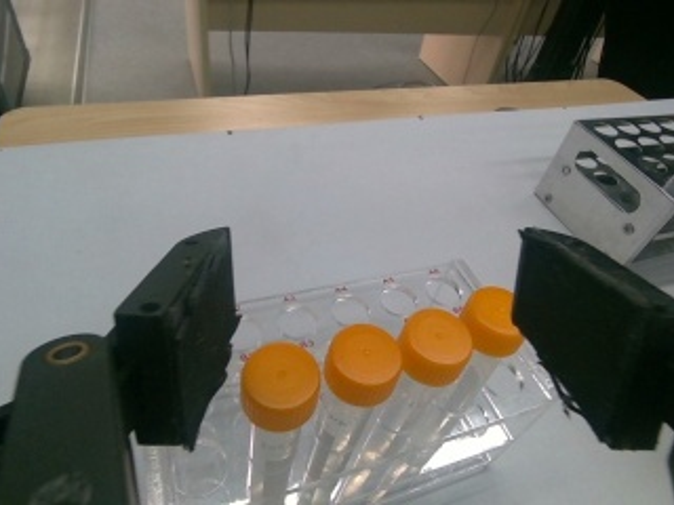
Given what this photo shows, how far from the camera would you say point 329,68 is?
208.1cm

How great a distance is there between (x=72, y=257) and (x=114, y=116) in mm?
207

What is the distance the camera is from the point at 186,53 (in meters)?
2.023

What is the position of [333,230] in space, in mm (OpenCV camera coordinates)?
(-3, -16, 337)

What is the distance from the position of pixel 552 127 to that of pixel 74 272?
484mm

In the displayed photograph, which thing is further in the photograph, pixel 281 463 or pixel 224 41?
pixel 224 41

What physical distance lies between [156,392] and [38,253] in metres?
0.264

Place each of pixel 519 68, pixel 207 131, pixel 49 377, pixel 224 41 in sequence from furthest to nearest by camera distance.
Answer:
pixel 519 68
pixel 224 41
pixel 207 131
pixel 49 377

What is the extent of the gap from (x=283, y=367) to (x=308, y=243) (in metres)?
0.210

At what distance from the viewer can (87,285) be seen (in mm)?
270

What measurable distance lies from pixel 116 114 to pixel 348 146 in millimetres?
229

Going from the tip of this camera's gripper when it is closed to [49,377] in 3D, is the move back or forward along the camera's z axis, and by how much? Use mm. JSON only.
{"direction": "back", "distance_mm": 52}

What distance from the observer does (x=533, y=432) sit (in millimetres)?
248

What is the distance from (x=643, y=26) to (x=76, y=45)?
2.111 meters

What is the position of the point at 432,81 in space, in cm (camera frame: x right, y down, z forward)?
(45.1, -81.1, 215.7)

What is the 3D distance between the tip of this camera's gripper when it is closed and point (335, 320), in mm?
85

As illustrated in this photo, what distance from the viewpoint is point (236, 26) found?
4.616 ft

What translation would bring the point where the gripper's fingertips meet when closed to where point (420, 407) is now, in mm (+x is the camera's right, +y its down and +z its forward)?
(19, 44, 38)

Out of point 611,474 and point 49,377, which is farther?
point 611,474

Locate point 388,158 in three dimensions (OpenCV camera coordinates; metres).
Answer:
(0.047, -0.085, 0.415)

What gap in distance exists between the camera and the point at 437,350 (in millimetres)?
130

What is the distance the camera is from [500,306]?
144mm

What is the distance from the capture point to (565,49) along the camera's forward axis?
1.423m

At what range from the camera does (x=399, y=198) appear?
1.234ft

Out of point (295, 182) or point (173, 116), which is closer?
point (295, 182)

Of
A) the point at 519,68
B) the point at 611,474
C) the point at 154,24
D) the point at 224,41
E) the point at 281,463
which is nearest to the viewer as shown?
the point at 281,463

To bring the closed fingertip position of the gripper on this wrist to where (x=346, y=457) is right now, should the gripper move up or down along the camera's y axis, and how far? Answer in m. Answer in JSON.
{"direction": "down", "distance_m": 0.063}
